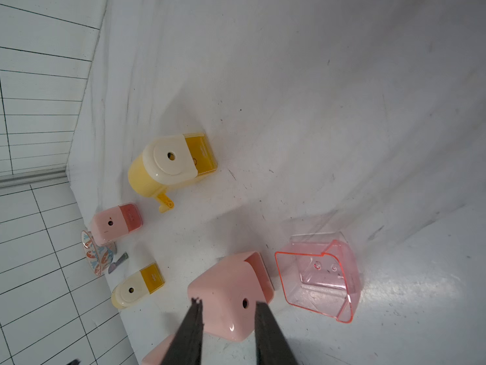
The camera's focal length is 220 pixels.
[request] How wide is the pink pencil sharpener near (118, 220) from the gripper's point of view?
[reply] 5.4 cm
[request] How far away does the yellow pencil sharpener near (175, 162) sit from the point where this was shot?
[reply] 22.7 cm
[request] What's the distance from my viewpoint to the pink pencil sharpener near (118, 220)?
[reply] 41.9 cm
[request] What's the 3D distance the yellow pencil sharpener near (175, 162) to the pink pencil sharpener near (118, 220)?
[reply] 26.0 cm
